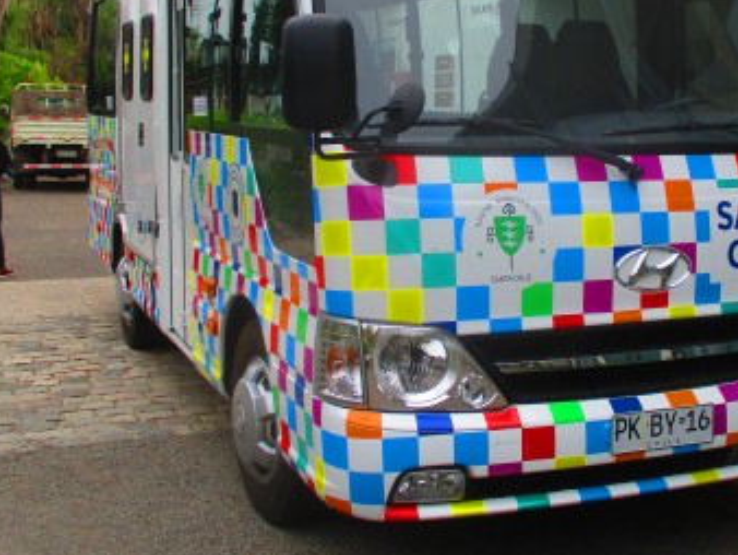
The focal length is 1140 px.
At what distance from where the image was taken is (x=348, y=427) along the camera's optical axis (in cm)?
376

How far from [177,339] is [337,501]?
9.18 feet

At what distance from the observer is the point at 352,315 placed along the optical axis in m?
3.75

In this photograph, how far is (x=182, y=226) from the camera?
20.2ft

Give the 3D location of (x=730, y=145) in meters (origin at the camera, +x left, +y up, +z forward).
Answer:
(-1.34, 0.49, 4.09)

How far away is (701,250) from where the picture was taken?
13.1 feet

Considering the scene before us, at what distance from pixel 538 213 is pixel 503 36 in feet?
2.22

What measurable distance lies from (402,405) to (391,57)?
46.5 inches

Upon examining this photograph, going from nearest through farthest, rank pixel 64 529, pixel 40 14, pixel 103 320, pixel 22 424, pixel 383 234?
pixel 383 234 < pixel 64 529 < pixel 22 424 < pixel 103 320 < pixel 40 14

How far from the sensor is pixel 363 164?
12.2 feet

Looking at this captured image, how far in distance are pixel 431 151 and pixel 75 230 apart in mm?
14585

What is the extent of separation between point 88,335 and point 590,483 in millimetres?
5952

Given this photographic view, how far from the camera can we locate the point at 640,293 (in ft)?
12.8

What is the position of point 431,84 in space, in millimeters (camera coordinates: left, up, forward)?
(-214, 667, 3884)

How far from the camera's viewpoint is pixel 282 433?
4.35 metres

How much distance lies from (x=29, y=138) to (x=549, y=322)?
77.4 ft

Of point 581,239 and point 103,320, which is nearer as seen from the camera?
point 581,239

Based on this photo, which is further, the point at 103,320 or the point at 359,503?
the point at 103,320

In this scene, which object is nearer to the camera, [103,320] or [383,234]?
[383,234]

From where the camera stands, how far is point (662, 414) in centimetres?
388

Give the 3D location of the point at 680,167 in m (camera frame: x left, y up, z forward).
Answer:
(-1.11, 0.39, 3.98)

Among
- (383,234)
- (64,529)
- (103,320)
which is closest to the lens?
(383,234)

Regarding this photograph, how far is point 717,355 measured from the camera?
4057 millimetres
